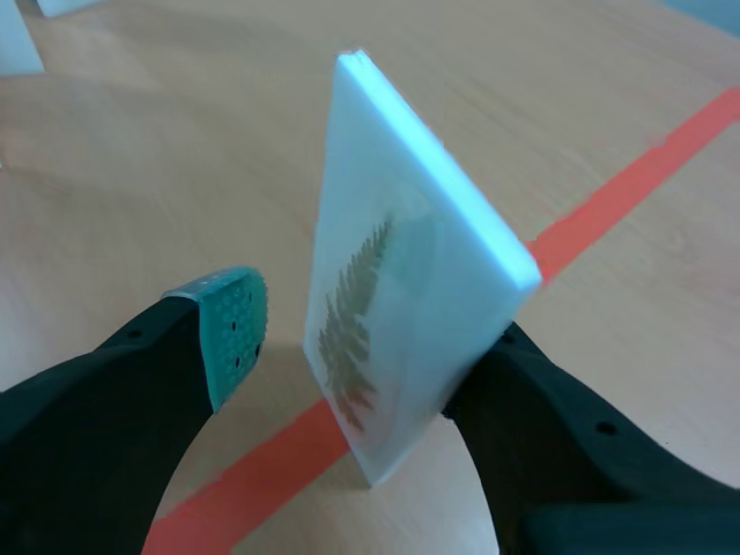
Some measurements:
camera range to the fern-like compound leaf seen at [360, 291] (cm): 8.7
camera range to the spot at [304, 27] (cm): 32.5
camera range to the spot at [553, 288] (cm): 21.0
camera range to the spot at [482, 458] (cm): 7.8
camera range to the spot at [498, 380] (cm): 7.1
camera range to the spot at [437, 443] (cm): 16.2
